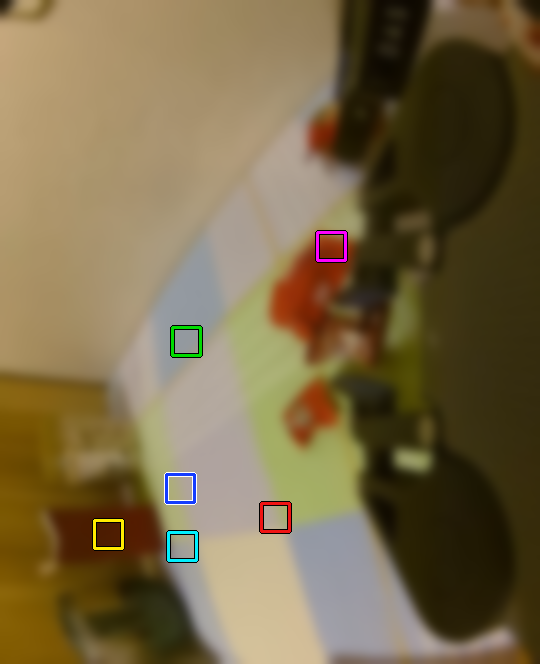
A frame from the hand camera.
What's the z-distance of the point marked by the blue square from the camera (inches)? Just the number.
11.9
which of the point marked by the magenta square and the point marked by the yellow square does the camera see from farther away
point marked by the yellow square
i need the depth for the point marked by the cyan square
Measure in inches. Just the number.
11.5
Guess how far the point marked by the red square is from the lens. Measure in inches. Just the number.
7.8
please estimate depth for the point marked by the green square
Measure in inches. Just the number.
12.5
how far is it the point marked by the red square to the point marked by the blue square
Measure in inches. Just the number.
5.8
